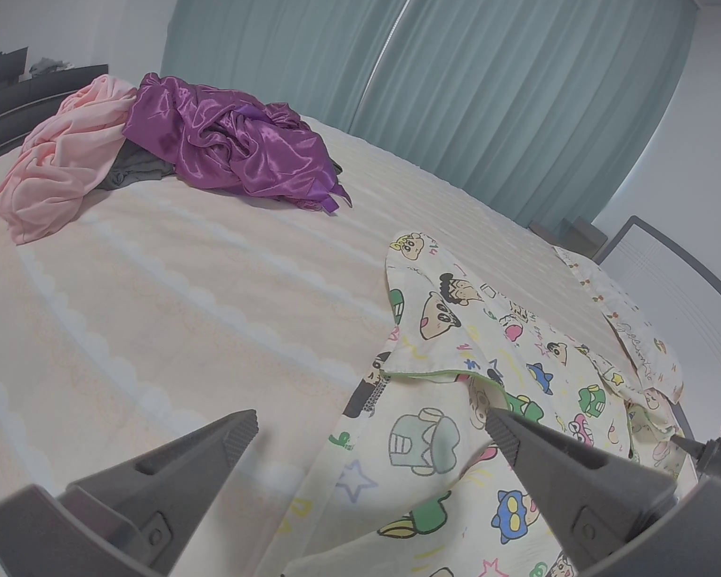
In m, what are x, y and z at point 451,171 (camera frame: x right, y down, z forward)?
(0.522, -0.683, 1.283)

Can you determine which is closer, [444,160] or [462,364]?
[462,364]

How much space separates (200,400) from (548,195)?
181.7 cm

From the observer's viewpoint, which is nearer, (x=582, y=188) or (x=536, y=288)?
(x=536, y=288)

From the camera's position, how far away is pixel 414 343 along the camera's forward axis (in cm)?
18.9

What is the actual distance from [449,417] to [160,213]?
0.32 meters

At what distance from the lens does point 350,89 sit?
3.737ft

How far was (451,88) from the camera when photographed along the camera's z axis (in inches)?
40.31

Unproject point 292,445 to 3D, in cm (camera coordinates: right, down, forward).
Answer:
(-3.8, 8.6, 11.8)

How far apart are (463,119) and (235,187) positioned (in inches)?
53.18

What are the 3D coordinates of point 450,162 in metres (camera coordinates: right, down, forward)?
(0.512, -0.726, 1.255)

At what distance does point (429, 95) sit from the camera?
107.4cm

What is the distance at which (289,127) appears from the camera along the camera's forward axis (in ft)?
1.09

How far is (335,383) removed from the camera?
0.16 m

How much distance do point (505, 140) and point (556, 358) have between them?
4.437ft

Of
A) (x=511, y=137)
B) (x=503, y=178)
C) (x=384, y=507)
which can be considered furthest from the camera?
(x=503, y=178)

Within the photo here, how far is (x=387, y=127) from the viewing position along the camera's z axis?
122.6 cm

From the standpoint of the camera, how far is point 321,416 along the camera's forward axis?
136 mm

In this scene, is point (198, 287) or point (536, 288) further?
point (536, 288)

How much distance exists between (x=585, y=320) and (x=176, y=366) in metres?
0.77

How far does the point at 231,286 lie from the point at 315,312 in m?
0.07

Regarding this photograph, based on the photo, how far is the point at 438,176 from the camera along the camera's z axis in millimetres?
1316

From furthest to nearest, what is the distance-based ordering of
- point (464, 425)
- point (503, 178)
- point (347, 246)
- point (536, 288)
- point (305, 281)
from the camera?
point (503, 178) > point (536, 288) > point (347, 246) > point (305, 281) > point (464, 425)
